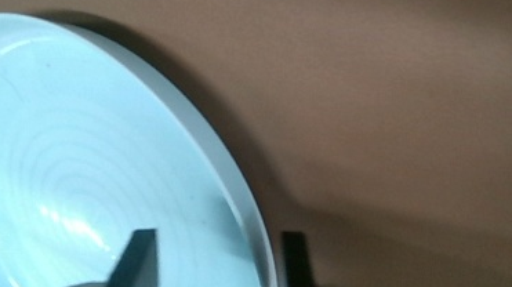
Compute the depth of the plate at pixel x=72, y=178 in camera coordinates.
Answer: ~214 millimeters
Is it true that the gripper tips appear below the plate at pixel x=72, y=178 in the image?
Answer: yes
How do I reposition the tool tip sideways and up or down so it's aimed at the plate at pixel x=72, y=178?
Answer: left 62 millimeters; up 10 millimeters
